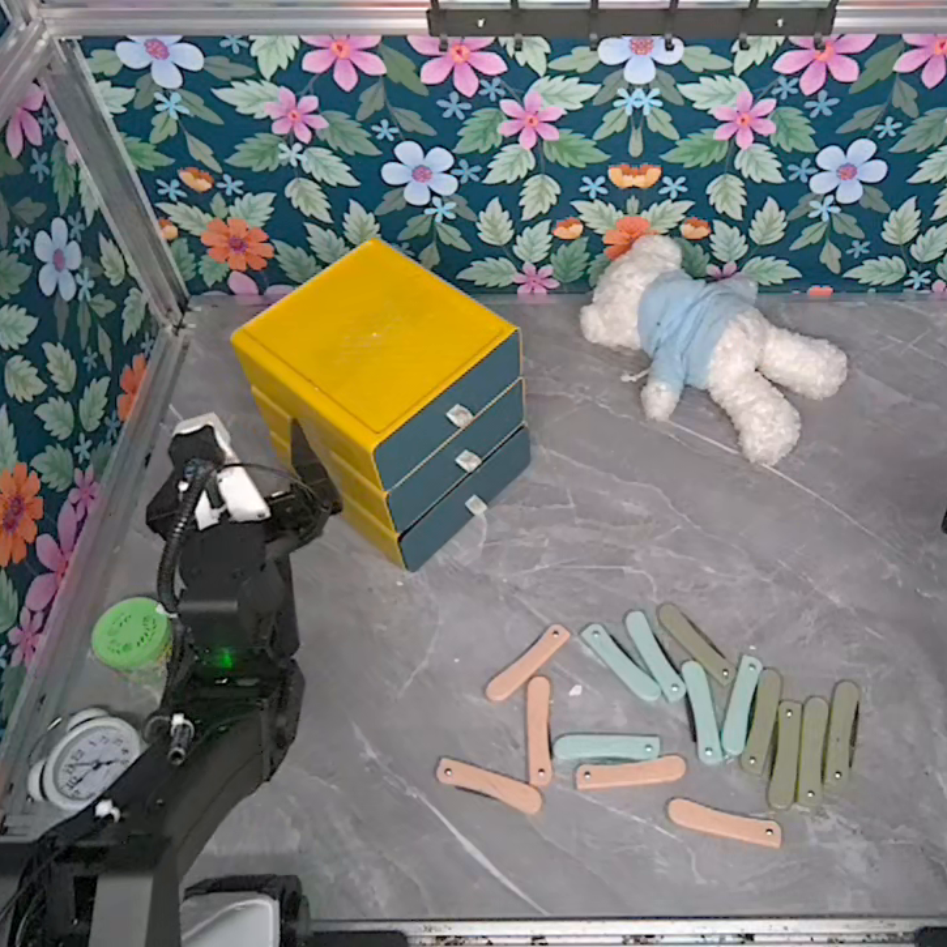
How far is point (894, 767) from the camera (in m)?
0.862
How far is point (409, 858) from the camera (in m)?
0.816
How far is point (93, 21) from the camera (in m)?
0.942
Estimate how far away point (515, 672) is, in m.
0.912
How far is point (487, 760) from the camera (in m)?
0.865
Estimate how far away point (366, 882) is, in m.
0.804
